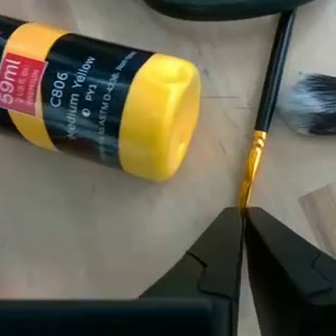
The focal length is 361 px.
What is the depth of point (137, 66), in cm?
8.8
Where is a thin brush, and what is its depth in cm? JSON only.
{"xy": [264, 94], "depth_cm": 11.3}
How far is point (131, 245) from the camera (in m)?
0.112
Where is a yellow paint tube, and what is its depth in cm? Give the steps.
Location: (48, 81)
Edge pixels: (14, 135), (41, 24)
Apparent size = sqrt((41 - 14)^2 + (135 - 24)^2) = 114 px
Physical size: about 3.0 cm
Depth = focal length * physical size / apparent size = 361 * 3.0 / 114 = 9.5 cm
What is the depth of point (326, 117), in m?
0.108
